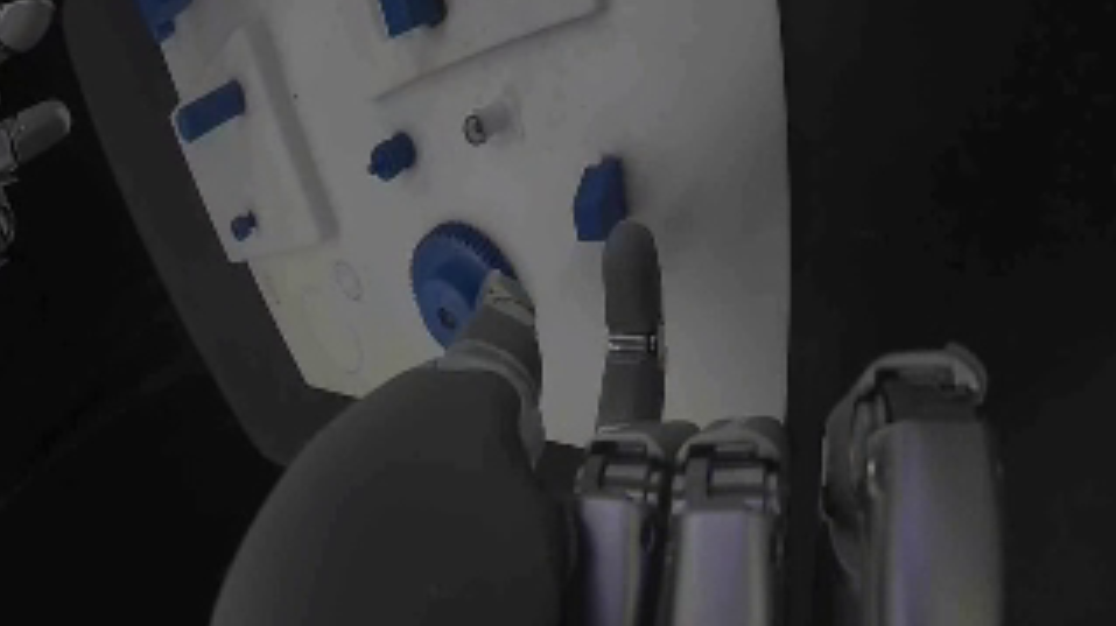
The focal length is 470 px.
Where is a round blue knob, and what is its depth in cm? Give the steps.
Location: (453, 278)
Endpoints: (420, 309), (485, 236)
Span in the image = sqrt((485 - 420)**2 + (309 - 236)**2) = 98 px
Actual span ~ 4.3 cm
Distance from the camera = focal length * actual span / span in the image = 470 * 4.3 / 98 = 20.6 cm
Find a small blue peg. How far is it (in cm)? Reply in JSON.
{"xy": [596, 187], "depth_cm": 14.9}
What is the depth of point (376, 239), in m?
0.245
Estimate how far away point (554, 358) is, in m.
0.225
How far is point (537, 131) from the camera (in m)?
0.168
